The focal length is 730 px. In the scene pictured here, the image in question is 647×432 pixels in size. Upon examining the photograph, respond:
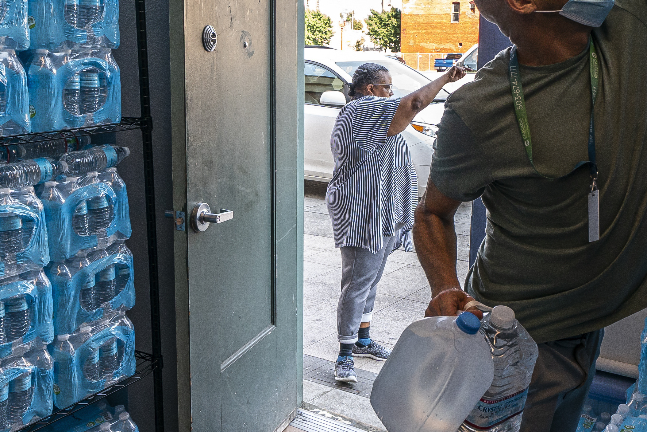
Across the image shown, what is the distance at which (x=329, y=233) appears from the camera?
677cm

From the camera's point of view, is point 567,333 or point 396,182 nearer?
point 567,333

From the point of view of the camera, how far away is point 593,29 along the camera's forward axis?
1.58 meters

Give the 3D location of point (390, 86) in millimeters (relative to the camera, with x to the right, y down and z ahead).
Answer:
(357, -686, 3818)

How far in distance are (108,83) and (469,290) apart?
1.21 meters

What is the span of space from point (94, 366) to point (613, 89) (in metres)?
1.67

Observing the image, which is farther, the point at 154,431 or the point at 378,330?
the point at 378,330

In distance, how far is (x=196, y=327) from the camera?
249 cm

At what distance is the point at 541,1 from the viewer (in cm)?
153

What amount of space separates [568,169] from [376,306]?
3.60 metres

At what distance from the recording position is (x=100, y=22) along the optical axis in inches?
84.6

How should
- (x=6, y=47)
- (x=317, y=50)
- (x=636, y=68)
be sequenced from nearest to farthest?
(x=636, y=68) → (x=6, y=47) → (x=317, y=50)

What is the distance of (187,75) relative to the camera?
7.56 ft

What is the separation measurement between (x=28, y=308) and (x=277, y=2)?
4.85ft

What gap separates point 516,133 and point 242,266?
1.43 meters

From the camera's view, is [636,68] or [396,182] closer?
[636,68]

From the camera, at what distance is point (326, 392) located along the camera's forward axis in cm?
366

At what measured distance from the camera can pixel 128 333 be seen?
7.79ft

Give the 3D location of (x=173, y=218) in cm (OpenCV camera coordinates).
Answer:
(-50, 1, 249)

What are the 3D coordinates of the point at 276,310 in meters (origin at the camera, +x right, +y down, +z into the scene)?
(-0.19, 0.39, 3.04)

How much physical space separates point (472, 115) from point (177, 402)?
1564mm

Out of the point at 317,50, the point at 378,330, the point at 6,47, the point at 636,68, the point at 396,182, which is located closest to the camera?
the point at 636,68

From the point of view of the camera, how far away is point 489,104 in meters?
1.60
